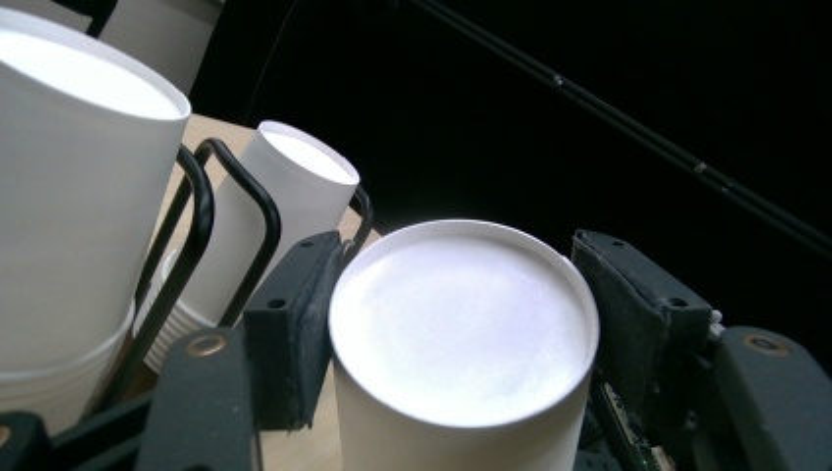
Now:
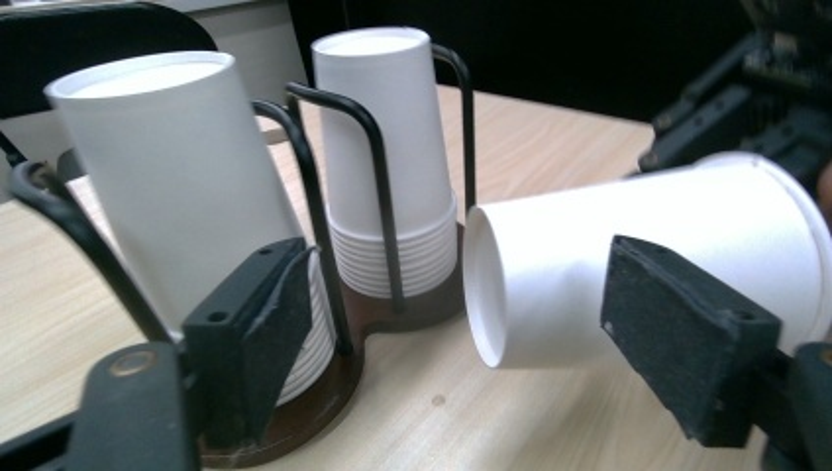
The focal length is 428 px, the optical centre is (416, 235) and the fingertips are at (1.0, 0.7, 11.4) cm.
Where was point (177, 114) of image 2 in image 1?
[107, 137]
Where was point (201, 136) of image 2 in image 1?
[114, 167]
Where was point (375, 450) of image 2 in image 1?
out of view
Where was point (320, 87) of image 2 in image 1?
[243, 162]
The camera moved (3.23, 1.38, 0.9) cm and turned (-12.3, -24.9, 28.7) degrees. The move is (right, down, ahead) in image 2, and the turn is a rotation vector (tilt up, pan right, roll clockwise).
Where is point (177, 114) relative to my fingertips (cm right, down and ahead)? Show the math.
Same point in image 1: (107, 137)
Lens distortion: small
Corrected for the turn = (107, 137) rotated by (12.3, 24.9, -28.7) degrees = (295, 164)
Shift in x = 295 - 177 = 118 px
Pixels from centre = 295 - 416 = -121 px
Depth = (focal length * move right - pixels from centre * move ahead) / shift = (428 * 3.23 - (-121) * 0.9) / 118 = (1382.44 - (-108.9)) / 118 = 1491.34 / 118 = 12.6 cm
Right of the camera = (x - centre x) * depth / focal length = (177 - 416) * 12.6 / 428 = -7.0 cm
Down from the camera = (y - centre y) * depth / focal length = (114 - 235) * 12.6 / 428 = -3.6 cm
Offset = (right, down, depth) - fingertips = (-7.0, -3.6, 12.6) - (1.0, 0.7, 11.4) = (-8.0, -4.3, 1.2) cm
Would the fingertips close on that exact spot? no
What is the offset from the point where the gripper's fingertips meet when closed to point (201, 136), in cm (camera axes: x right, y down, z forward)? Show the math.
Same point in image 1: (114, 167)
Lens distortion: small
Corrected for the turn = (114, 167) rotated by (12.3, 24.9, -28.7) degrees = (312, 183)
Shift in x = 312 - 201 = 111 px
Pixels from centre = 312 - 416 = -104 px
Depth = (focal length * move right - pixels from centre * move ahead) / shift = (428 * 3.23 - (-104) * 0.9) / 111 = (1382.44 - (-93.6)) / 111 = 1476.04 / 111 = 13.3 cm
Right of the camera = (x - centre x) * depth / focal length = (201 - 416) * 13.3 / 428 = -6.7 cm
Down from the camera = (y - centre y) * depth / focal length = (136 - 235) * 13.3 / 428 = -3.1 cm
Offset = (right, down, depth) - fingertips = (-6.7, -3.1, 13.3) - (1.0, 0.7, 11.4) = (-7.7, -3.8, 1.9) cm
Would the fingertips close on that exact spot? no
